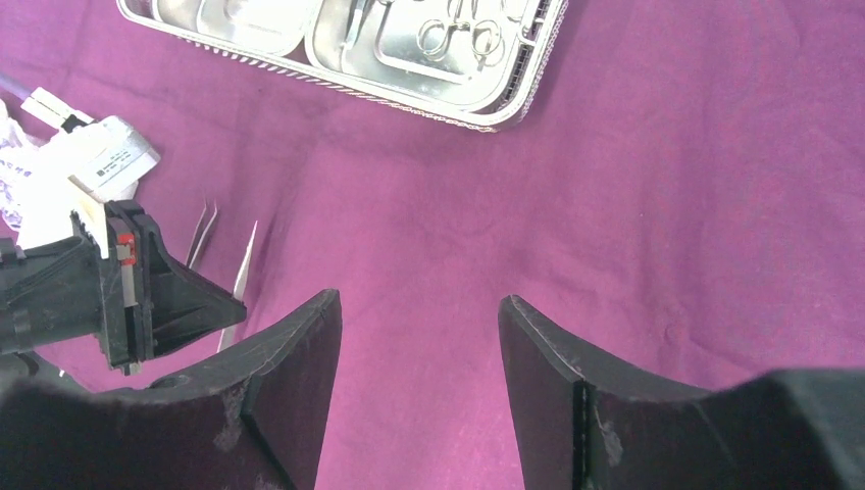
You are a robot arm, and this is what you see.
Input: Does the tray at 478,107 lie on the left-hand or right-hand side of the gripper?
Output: right
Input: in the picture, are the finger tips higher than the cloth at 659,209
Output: no
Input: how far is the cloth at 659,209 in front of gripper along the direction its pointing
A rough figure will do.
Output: 14 cm
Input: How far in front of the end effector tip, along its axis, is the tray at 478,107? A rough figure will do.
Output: 18 cm
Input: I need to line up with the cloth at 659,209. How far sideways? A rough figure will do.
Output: 17 cm to the right
